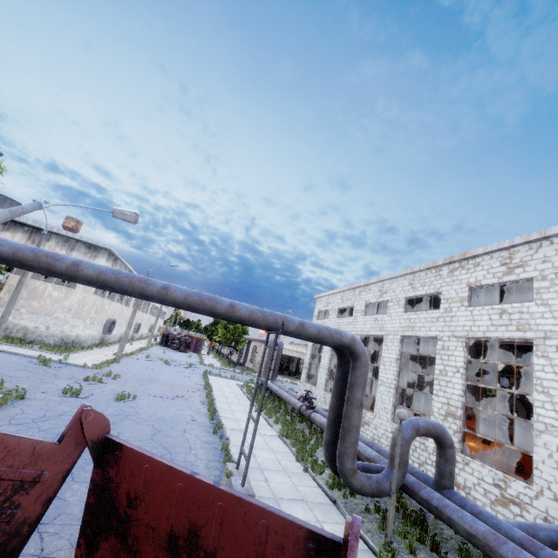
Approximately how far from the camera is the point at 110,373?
1892 cm

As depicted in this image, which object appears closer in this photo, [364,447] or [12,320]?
[364,447]

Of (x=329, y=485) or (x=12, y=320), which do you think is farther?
(x=12, y=320)

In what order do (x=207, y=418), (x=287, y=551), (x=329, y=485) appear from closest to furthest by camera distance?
(x=287, y=551) → (x=329, y=485) → (x=207, y=418)

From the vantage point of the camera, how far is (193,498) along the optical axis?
9.52ft

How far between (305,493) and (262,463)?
2.21m

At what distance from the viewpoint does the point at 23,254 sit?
22.2 ft

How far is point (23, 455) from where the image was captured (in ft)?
8.64

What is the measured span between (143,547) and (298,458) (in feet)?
33.9

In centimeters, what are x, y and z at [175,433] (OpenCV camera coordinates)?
(-436, 653, 1178)

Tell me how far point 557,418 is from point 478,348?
26.0 metres

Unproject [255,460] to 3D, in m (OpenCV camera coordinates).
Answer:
(-0.91, 7.14, 10.96)

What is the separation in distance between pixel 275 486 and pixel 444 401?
9297mm

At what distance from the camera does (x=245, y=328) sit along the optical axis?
46031 mm

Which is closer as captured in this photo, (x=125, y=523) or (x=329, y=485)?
(x=125, y=523)

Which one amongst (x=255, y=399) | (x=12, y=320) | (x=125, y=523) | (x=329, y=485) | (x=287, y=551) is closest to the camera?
(x=287, y=551)

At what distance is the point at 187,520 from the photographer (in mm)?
2889

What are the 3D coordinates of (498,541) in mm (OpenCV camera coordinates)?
(5115, 6132, 6508)

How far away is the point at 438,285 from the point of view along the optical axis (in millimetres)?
16031

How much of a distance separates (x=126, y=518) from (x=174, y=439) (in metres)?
9.15

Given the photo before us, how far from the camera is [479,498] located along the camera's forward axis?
11031 millimetres

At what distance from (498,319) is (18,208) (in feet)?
58.8

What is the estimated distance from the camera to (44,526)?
5473mm
